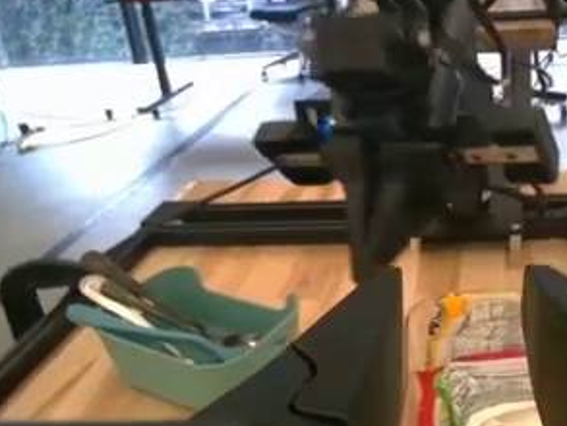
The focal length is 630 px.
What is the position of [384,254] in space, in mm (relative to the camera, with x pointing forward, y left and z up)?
(336, -55, -22)

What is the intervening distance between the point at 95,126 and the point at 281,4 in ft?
5.061

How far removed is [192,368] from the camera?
1.495 ft

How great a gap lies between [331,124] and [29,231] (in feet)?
9.552

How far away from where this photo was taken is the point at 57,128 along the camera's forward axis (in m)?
4.525

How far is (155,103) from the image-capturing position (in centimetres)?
454.0

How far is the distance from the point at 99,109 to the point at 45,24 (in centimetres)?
106.7

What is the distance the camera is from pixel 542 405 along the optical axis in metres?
0.089

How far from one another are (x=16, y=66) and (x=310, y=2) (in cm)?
250.1

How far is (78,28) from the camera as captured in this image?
203.93 inches

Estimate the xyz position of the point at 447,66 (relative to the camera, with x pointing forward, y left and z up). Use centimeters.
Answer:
(33.3, -9.0, 8.0)

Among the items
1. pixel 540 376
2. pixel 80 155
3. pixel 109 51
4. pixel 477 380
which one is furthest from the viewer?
pixel 109 51

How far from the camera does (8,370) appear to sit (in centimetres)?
57.5

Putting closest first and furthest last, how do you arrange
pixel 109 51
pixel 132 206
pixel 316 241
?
pixel 316 241, pixel 132 206, pixel 109 51

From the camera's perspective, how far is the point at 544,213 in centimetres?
62.8

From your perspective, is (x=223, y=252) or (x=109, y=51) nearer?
(x=223, y=252)

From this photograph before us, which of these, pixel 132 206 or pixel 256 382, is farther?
pixel 132 206

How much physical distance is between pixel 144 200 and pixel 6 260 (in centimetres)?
61.8

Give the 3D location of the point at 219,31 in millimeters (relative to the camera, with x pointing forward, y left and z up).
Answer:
(4883, 461, 1371)

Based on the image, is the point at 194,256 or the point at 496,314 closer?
the point at 496,314

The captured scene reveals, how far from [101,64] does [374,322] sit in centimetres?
547.6

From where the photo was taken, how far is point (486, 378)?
304 mm

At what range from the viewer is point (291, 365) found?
0.071 m
